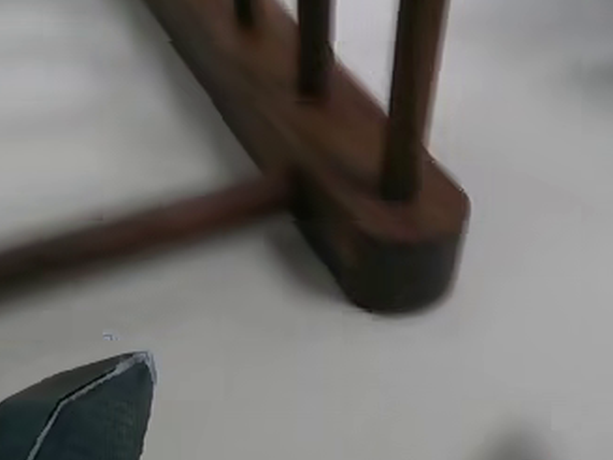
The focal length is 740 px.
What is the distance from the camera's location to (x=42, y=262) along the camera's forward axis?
0.491ft

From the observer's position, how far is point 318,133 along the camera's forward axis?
162mm

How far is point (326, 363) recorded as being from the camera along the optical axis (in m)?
0.141

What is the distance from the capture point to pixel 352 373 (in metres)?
0.139

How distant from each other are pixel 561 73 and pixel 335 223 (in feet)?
0.353

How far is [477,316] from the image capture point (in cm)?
15.0

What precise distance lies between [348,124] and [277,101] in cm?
1.8

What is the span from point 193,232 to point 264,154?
1.12 inches

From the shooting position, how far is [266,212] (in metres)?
0.170

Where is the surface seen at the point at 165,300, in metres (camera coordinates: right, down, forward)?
(-0.029, 0.015, 0.153)

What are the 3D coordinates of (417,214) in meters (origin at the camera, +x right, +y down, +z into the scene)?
(0.021, -0.003, 0.142)

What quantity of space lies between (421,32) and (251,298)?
0.063 m

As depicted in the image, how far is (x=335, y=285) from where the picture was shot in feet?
0.517

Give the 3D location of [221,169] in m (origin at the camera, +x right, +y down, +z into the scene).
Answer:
(-0.021, -0.015, 0.187)

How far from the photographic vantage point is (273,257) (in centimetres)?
16.4

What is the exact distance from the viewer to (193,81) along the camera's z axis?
0.222 meters
